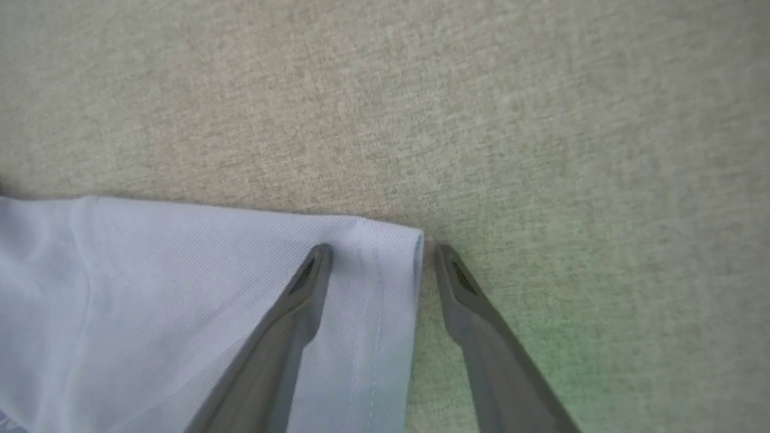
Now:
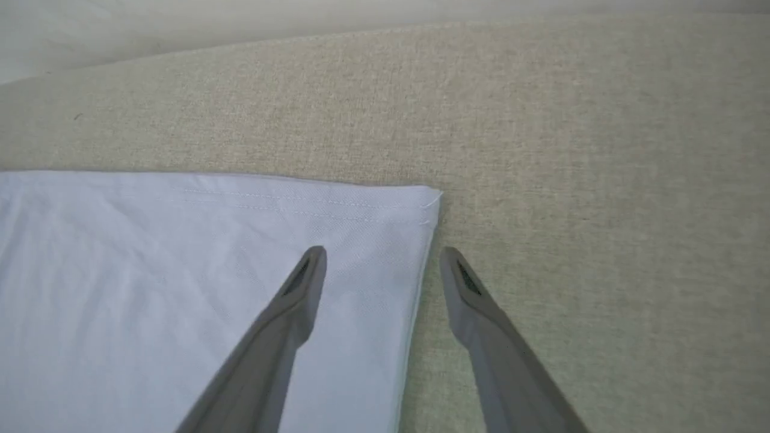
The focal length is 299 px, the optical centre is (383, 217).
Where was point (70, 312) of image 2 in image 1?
out of view
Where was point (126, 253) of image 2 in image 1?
out of view
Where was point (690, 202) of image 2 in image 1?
out of view
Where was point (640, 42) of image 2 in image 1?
out of view
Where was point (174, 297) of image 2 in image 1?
out of view
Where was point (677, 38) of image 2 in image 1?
out of view
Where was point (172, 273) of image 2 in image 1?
out of view
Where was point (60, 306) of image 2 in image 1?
out of view
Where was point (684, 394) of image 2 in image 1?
out of view
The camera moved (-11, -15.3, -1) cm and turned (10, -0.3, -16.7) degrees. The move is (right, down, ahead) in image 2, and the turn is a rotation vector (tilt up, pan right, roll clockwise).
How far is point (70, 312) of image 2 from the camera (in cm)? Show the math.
Same point in image 1: out of view, so can't triangulate
Estimated depth: about 19.5 cm
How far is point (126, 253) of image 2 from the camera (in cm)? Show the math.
Same point in image 1: out of view, so can't triangulate
Estimated depth: about 19.1 cm
